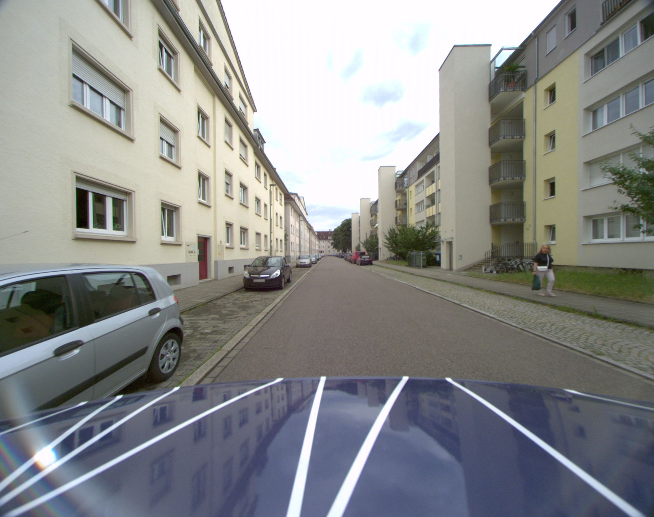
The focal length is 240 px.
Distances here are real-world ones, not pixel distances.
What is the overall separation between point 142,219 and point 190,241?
273 cm

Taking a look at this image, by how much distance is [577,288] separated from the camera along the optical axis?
878 centimetres

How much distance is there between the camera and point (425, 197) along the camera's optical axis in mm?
33263

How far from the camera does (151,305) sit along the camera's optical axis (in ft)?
9.69

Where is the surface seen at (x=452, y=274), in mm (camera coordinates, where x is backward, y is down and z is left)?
(-16760, 1082, -8531)

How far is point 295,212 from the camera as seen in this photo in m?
48.3

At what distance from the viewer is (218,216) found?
13114 mm

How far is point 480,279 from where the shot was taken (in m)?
13.3

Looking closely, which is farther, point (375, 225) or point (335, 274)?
point (375, 225)

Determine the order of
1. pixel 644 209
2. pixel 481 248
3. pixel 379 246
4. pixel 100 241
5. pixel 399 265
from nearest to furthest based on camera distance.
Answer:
pixel 100 241, pixel 644 209, pixel 481 248, pixel 399 265, pixel 379 246

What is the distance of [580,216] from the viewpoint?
12.9m

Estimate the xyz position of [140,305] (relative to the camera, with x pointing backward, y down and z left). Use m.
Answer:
(-2.87, 0.55, 2.21)

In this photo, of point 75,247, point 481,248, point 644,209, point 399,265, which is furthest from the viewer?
point 399,265

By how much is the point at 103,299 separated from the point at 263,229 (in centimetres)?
2047

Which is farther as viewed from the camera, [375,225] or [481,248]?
[375,225]

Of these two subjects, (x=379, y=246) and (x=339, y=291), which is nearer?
(x=339, y=291)

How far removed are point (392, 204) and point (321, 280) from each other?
102ft

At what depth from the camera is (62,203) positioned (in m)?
5.36

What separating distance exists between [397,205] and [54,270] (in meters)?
40.9

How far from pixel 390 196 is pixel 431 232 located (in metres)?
16.5

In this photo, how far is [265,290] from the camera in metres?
10.0

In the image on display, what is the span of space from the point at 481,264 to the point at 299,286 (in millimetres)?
13325

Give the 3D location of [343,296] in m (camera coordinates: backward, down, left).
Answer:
(-9.28, 1.45, -0.62)
